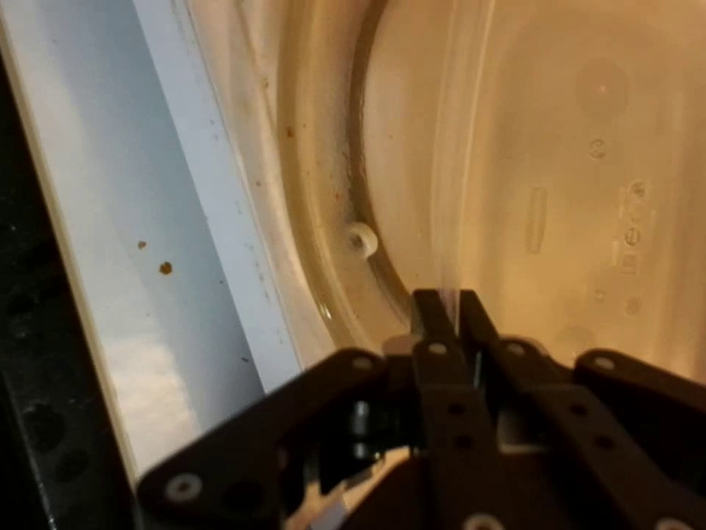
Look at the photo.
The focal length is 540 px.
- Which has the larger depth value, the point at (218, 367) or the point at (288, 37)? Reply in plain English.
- The point at (218, 367) is further away.
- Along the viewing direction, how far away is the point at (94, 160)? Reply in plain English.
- About 0.221 m.
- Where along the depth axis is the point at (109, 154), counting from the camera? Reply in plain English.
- Roughly 0.225 m.
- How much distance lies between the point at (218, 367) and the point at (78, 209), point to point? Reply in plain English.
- I'd say 0.097 m.
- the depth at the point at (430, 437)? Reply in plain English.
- The depth is 0.090 m.
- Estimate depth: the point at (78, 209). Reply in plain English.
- 0.219 m.
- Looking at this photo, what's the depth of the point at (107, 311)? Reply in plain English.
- 0.229 m from the camera.
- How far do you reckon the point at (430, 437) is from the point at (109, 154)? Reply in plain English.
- I get 0.192 m.
